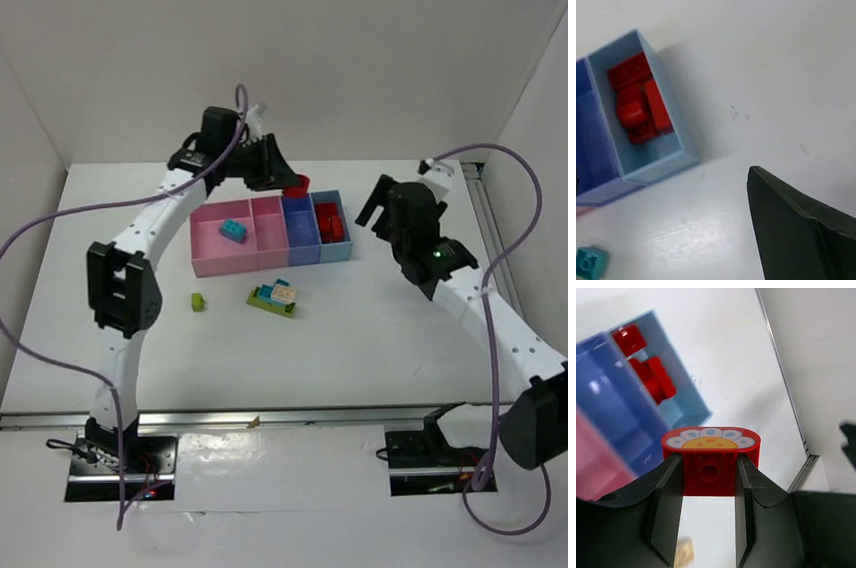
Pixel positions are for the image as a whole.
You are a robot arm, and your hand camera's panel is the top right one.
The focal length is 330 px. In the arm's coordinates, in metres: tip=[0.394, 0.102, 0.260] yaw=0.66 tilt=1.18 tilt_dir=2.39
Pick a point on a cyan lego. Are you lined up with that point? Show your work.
Cyan lego: at (590, 262)
Spot straight below the gripper: (748, 205)
Error right in the image: about -0.186 m
Error up in the image: about -0.066 m
Image right, in the arm's axes = (cos(yaw), sin(yaw)) = (cos(0.66), sin(0.66)) = (0.790, 0.613)
Image up, in the arm's axes = (-sin(yaw), cos(yaw)) = (-0.613, 0.790)
Move = error right * image right + error up * image up = -0.186 * (0.790, 0.613) + (-0.066) * (-0.613, 0.790) = (-0.106, -0.166) m
Goal = tip + move = (0.394, 0.102) + (-0.106, -0.166) = (0.288, -0.064) m
Distance to move = sqrt((-0.106)^2 + (-0.166)^2) = 0.197 m
Lined up (within 0.02 m)? 0.197 >= 0.02, so no
